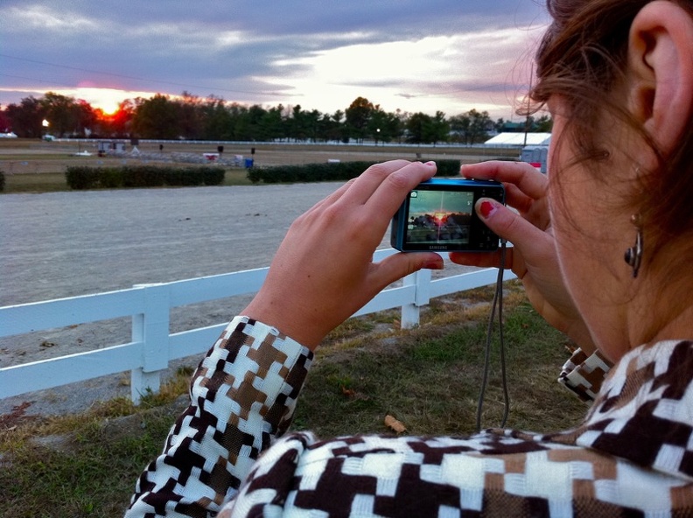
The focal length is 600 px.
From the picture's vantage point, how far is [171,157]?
61.3 metres

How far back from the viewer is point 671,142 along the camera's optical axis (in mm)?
599

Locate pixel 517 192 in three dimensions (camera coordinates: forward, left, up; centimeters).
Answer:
(169, -48, 18)

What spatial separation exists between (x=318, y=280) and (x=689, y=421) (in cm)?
61

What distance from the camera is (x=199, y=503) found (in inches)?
35.4

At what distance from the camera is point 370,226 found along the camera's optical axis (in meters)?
1.03

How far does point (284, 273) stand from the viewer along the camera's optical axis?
100 cm

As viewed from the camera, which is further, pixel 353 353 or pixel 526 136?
pixel 353 353

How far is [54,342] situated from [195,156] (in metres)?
56.9

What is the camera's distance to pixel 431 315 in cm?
734

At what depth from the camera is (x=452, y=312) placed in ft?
23.2

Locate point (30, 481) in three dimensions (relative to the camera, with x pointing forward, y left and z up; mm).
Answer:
(3338, 1749, -1232)

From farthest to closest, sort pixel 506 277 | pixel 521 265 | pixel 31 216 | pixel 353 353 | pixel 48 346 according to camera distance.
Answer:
pixel 31 216, pixel 506 277, pixel 48 346, pixel 353 353, pixel 521 265

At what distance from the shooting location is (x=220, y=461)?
90cm

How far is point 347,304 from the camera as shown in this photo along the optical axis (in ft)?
3.48

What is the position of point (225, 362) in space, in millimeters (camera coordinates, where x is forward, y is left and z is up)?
(911, 183, -157)

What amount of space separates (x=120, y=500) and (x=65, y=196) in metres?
24.5

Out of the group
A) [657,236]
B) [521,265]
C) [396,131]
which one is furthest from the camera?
[396,131]

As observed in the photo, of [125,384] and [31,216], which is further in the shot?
[31,216]

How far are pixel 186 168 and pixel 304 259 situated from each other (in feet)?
111

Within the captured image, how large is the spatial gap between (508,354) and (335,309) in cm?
496

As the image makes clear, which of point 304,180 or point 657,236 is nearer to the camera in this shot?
point 657,236

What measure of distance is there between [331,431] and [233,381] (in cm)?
335
